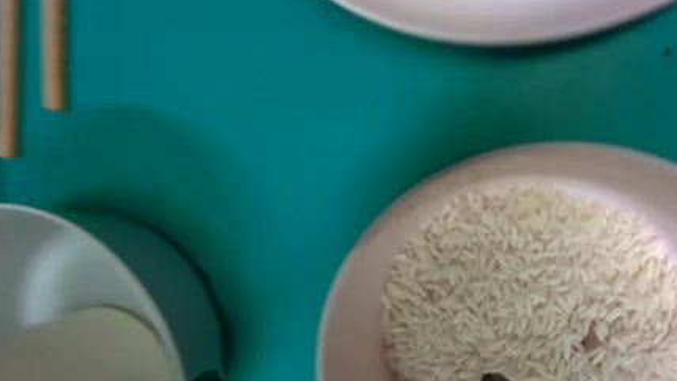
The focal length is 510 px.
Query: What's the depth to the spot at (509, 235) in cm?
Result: Roughly 15.5 cm.
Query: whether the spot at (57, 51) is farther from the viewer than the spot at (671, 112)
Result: yes
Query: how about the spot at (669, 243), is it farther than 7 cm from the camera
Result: yes
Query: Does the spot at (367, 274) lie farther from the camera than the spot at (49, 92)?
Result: no
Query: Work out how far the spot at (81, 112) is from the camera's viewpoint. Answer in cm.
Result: It's roughly 20.8 cm from the lens.
